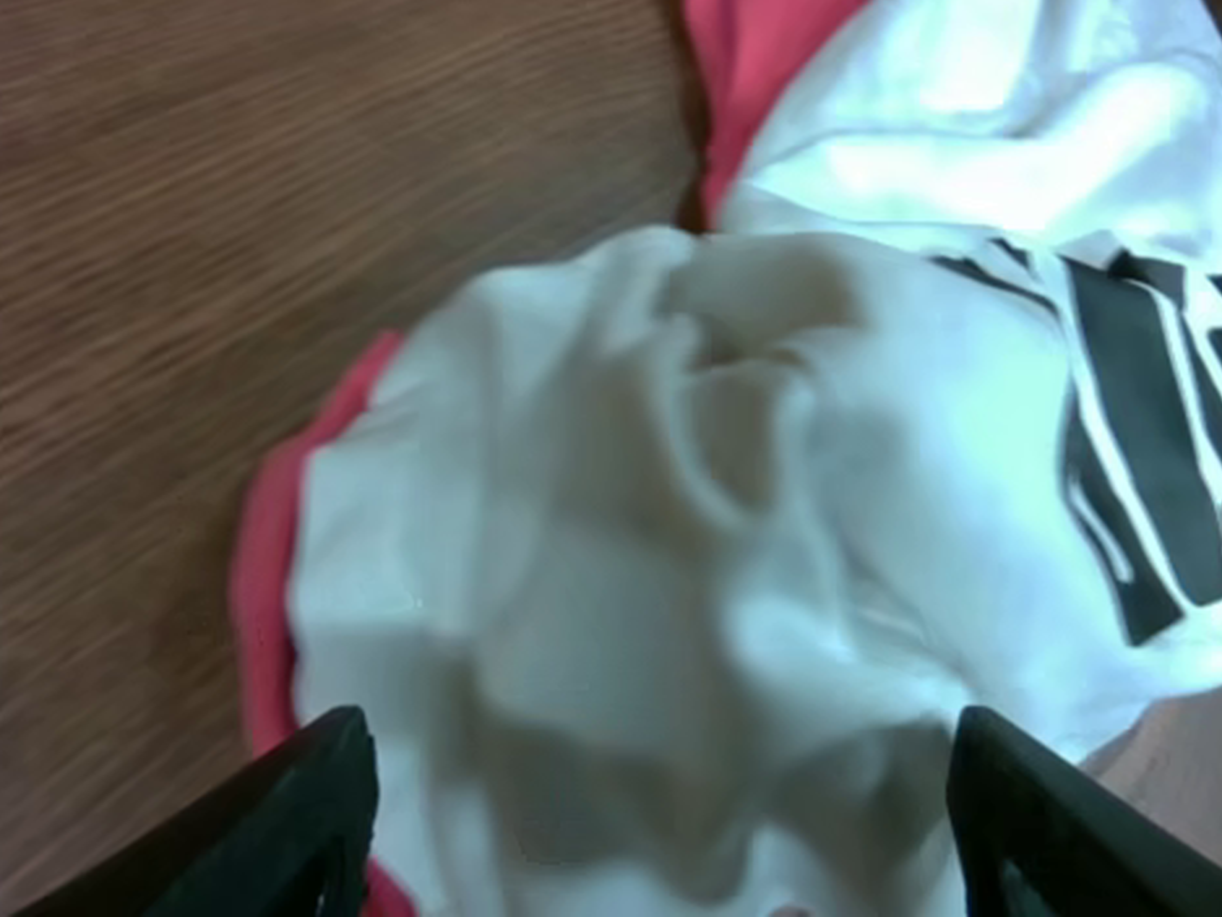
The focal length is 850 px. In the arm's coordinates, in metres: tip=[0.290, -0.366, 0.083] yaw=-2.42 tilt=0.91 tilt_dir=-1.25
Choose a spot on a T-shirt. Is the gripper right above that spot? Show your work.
T-shirt: pixel (696, 504)
Going straight down, the gripper lands at: (621, 750)
Gap right in the picture ≈ 0.005 m
Gap up in the picture ≈ 0.029 m
Picture right, in the arm's axes = (cos(yaw), sin(yaw)) = (cos(-2.42), sin(-2.42)) = (-0.751, -0.661)
Picture up, in the arm's axes = (-sin(yaw), cos(yaw)) = (0.661, -0.751)
Move = gap right * picture right + gap up * picture up = 0.005 * (-0.751, -0.661) + 0.029 * (0.661, -0.751) = (0.015, -0.025) m
Goal = tip + move = (0.290, -0.366) + (0.015, -0.025) = (0.305, -0.391) m
Length of the move = sqrt(0.015^2 + (-0.025)^2) = 0.029 m
Lined up (within 0.02 m)? 0.029 >= 0.02, so no
